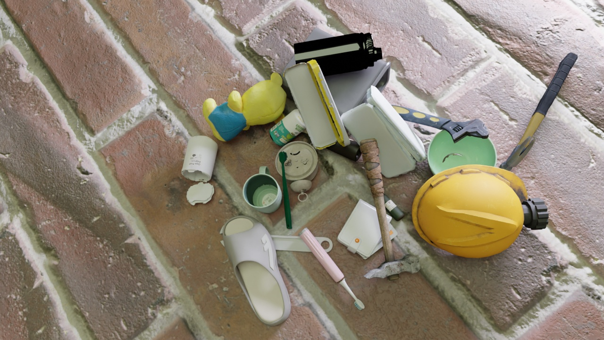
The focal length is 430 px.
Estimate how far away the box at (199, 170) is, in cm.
108.4
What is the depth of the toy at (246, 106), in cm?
107.5
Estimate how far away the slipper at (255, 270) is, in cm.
97.9
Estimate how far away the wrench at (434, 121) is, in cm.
101.2
